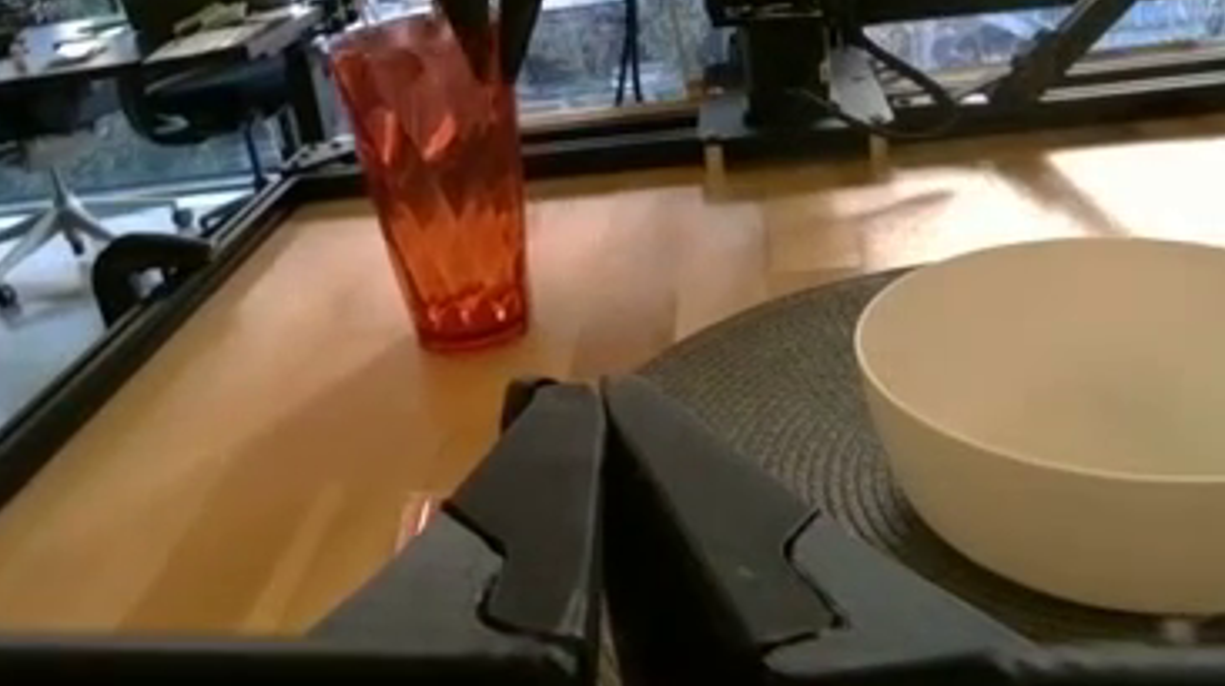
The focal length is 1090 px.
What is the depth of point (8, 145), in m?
3.221
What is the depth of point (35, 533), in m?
0.452
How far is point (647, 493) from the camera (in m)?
0.081
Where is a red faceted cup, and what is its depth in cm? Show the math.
Position in the image: (436, 199)
Endpoints: (404, 19), (495, 341)
Size in pixels = sqrt((495 - 404)**2 + (341 - 19)**2) = 335 px
Actual size ~ 16.4 cm
Distance = focal length * actual size / size in pixels = 1090 * 16.4 / 335 = 53.4 cm
